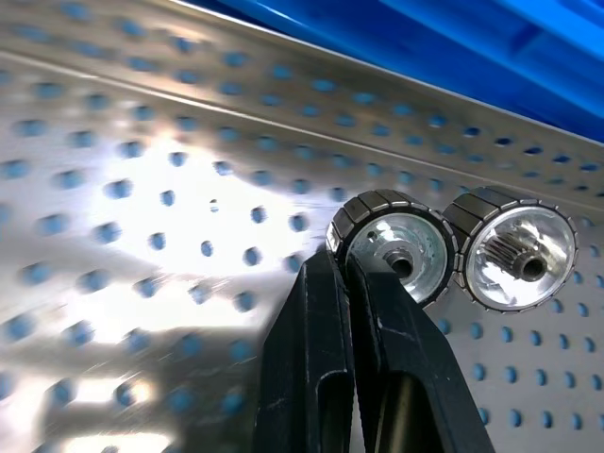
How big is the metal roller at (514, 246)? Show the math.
True size ~ 3.6 cm
Opposite edges: (502, 187), (528, 307)
Size in the image = sqrt((528 - 502)**2 + (307 - 187)**2) = 123 px
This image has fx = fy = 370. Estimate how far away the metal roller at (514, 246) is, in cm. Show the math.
Depth = focal length * true size / size in the image = 370 * 3.6 / 123 = 10.8 cm
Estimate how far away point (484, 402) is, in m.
0.131
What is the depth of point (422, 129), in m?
0.141
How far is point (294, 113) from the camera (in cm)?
13.2
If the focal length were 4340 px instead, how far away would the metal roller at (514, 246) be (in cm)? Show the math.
Depth = focal length * true size / size in the image = 4340 * 3.6 / 123 = 127.0 cm
